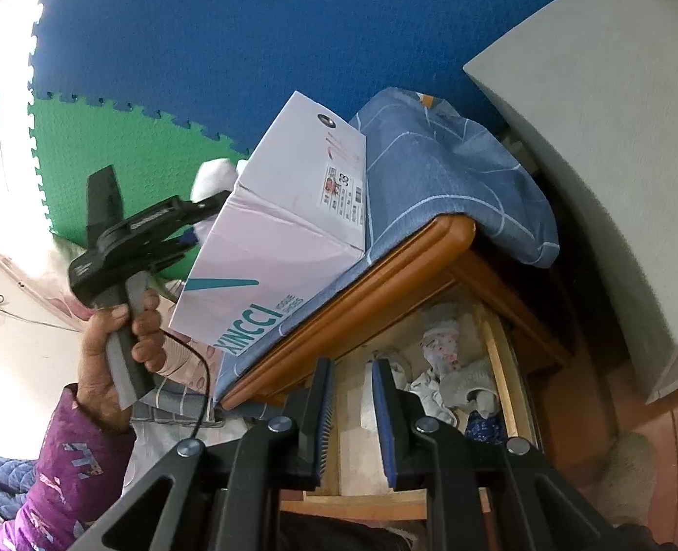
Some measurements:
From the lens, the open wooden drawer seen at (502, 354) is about 10.6 in away.
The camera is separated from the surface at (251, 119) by 21.0 in.
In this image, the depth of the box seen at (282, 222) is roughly 8.6 in.
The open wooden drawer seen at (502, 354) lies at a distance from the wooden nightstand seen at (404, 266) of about 6.2 in.
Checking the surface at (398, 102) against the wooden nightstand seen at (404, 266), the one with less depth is the wooden nightstand seen at (404, 266).
